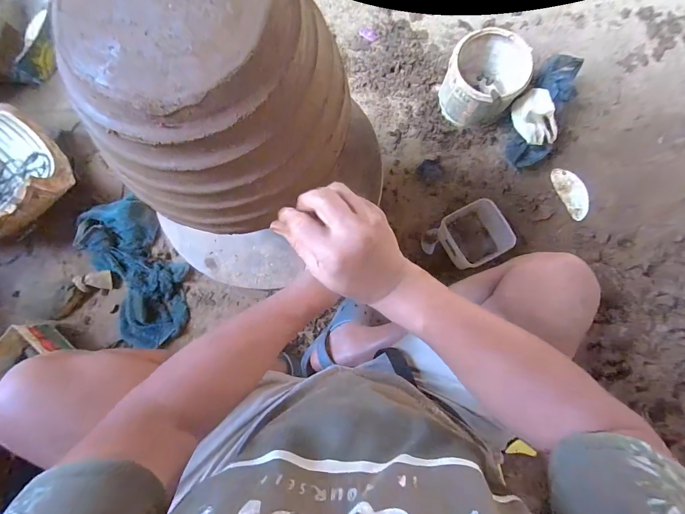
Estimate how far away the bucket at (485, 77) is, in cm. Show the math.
Opposite edges: (485, 27), (485, 125)
True size parallel to the image plane ~ 23.8 cm
Apparent size = 125 - 27 = 98 px
Focal length ~ 320 px
Distance = focal length * true size / apparent size = 320 * 23.8 / 98 = 77.7 cm
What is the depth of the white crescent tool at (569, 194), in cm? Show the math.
Opposite edges: (555, 168), (585, 217)
True size parallel to the image plane ~ 14.7 cm
Apparent size = sqrt((585 - 555)**2 + (217 - 168)**2) = 57 px
Distance = focal length * true size / apparent size = 320 * 14.7 / 57 = 82.5 cm
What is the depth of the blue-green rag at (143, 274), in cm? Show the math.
Opposite edges: (101, 204), (169, 342)
True size parallel to the image plane ~ 38.1 cm
Apparent size = sqrt((169 - 101)**2 + (342 - 204)**2) = 154 px
Distance = focal length * true size / apparent size = 320 * 38.1 / 154 = 79.2 cm
